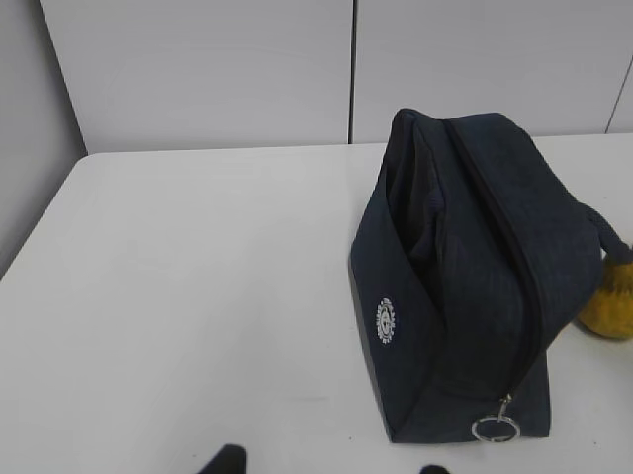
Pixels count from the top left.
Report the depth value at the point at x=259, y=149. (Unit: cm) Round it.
74 cm
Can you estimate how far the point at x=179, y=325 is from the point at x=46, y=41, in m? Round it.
0.45 m
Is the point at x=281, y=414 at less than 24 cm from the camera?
no
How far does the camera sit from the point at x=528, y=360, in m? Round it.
0.29 m
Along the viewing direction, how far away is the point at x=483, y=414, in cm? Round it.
34 cm
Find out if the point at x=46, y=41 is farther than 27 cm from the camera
yes
